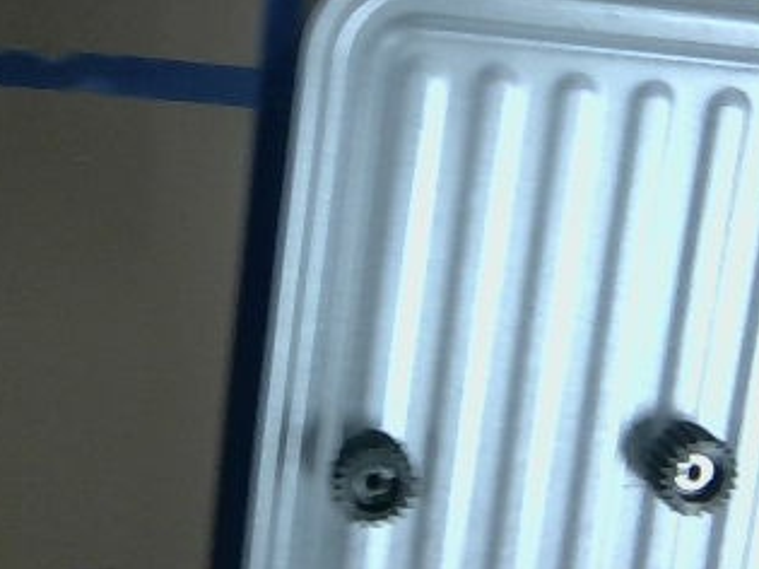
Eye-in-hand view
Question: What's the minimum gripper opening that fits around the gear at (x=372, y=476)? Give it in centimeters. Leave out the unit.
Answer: 2.2

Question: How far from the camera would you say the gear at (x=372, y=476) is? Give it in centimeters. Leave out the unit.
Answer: 28.5

